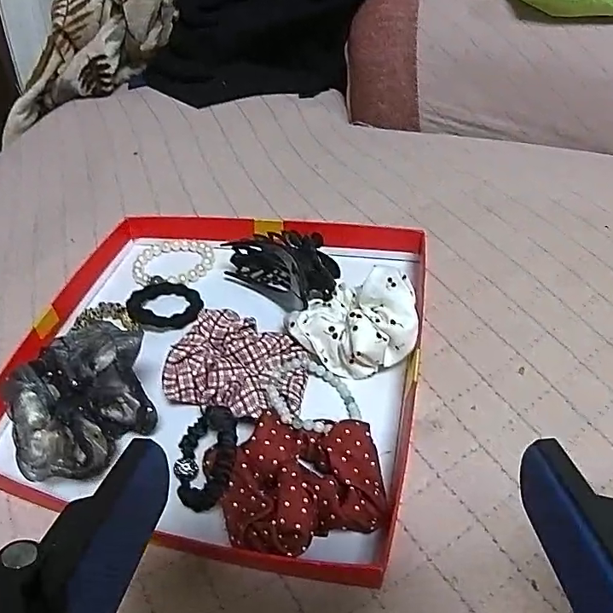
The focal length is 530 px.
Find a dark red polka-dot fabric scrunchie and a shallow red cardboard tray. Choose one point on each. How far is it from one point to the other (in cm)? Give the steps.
Dark red polka-dot fabric scrunchie: pixel (300, 486), depth ≈ 22.8 cm
Shallow red cardboard tray: pixel (338, 236), depth ≈ 41.8 cm
Difference in the image plane ≈ 13.8 cm
Depth difference = 41.8 − 22.8 = 19.0 cm
Distance = √(difference in the image plane² + depth difference²) = √(13.8² + 19.0²) = 23.5 cm
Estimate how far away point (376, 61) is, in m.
0.628
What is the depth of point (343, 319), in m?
0.320
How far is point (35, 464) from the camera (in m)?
0.231
